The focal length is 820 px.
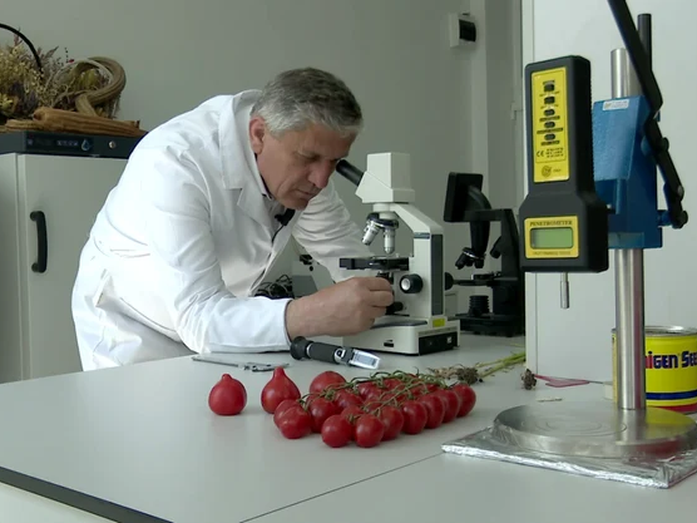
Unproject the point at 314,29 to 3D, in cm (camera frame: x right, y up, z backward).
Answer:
(-17, 116, -409)

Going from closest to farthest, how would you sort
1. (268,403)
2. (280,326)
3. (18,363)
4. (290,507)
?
(290,507), (268,403), (280,326), (18,363)

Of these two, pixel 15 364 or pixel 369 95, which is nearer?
pixel 15 364

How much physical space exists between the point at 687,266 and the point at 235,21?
2966 mm

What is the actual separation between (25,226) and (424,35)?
2.95 meters

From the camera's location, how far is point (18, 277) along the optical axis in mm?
2498

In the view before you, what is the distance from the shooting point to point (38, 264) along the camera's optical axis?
2.48 m

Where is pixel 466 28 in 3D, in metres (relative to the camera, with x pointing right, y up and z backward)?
(0.72, 1.42, -4.97)

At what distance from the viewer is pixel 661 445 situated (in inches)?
30.7

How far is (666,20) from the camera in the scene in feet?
3.80

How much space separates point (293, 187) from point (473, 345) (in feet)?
2.03

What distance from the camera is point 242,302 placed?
167 centimetres

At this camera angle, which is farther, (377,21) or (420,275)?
(377,21)

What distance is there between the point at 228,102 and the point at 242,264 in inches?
16.3

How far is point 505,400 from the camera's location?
1.12 metres

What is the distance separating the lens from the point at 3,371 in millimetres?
2540

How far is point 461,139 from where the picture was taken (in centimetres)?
504

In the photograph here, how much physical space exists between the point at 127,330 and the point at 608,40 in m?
1.20

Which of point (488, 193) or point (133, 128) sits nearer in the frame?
point (133, 128)

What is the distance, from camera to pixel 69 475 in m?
0.81

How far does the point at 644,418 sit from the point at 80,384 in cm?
86

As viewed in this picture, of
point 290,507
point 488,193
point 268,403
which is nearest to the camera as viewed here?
point 290,507

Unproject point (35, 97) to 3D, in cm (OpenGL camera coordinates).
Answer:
(-100, 53, -264)
